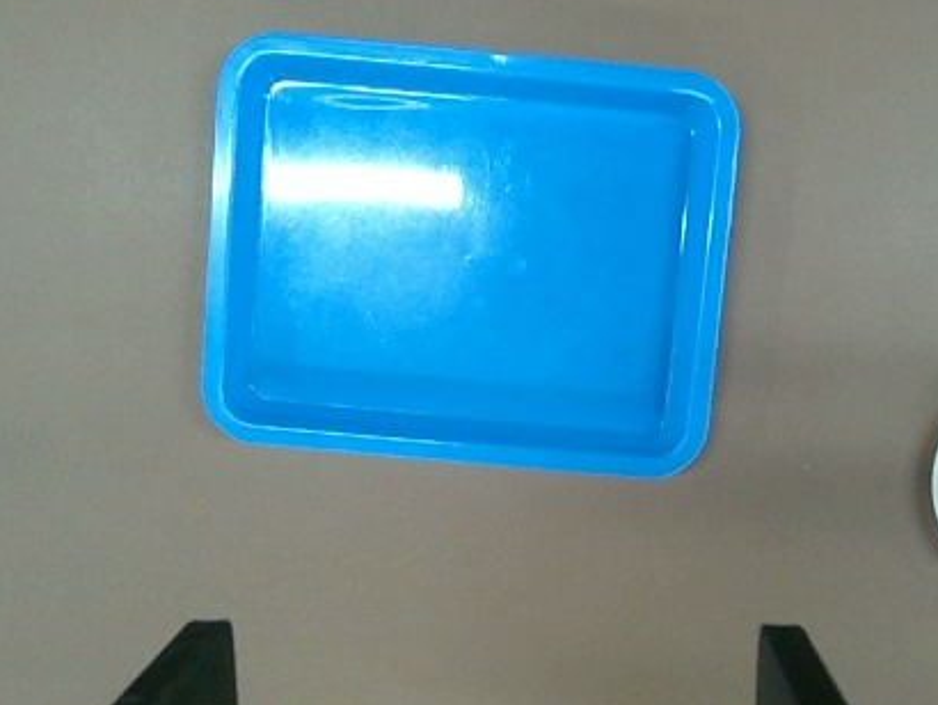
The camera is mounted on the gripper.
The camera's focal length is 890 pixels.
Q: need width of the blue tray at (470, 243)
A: around 0.334 m
